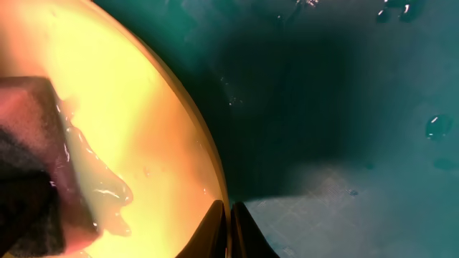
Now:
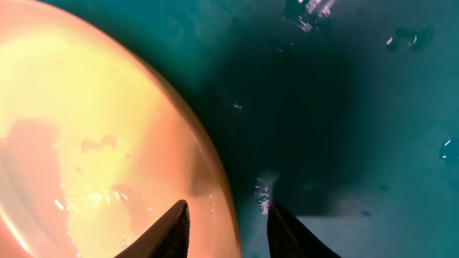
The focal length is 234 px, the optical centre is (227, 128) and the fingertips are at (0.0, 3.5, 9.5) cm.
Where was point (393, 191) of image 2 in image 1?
[379, 170]
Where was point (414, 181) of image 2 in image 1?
[401, 159]
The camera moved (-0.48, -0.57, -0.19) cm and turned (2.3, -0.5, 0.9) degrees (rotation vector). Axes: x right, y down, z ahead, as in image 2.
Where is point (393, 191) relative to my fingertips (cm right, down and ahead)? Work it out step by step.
In image 1: (379, 170)
Lens distortion: small, but the shift is too small to rely on once the turn is undone
Depth ≈ 8.6 cm
Right of the camera ≈ 6.2 cm
Down from the camera ≈ 2.4 cm
Offset = (right, down, depth) − fingertips = (6.2, 2.4, 8.6) − (0.0, 3.5, 9.5) = (6.2, -1.1, -0.9) cm
If I closed now, would that point be between the fingertips? no
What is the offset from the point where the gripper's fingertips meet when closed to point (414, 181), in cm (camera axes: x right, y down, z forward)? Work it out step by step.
In image 1: (401, 159)
Lens distortion: small
Corrected for the turn = (401, 159) rotated by (-2.3, 0.5, -0.9) degrees = (406, 166)
Disparity in y = 166 − 181 = -15 px
Pixels from centre = 166 − 128 = 38 px
Depth = (focal length × move down − pixels from centre × move ahead) ÷ disparity = (234 × (-0.57) − 38 × (-0.19)) ÷ (-15) = (-133.38 − (-7.22)) ÷ (-15) = -126.16 ÷ (-15) = 8.4 cm
Right of the camera = (x − centre x) × depth ÷ focal length = (414 − 227) × 8.4 ÷ 234 = 6.7 cm
Down from the camera = (y − centre y) × depth ÷ focal length = (181 − 128) × 8.4 ÷ 234 = 1.9 cm
Offset = (right, down, depth) − fingertips = (6.7, 1.9, 8.4) − (0.0, 3.5, 9.5) = (6.7, -1.6, -1.1) cm
If I closed now, would that point be between the fingertips? no
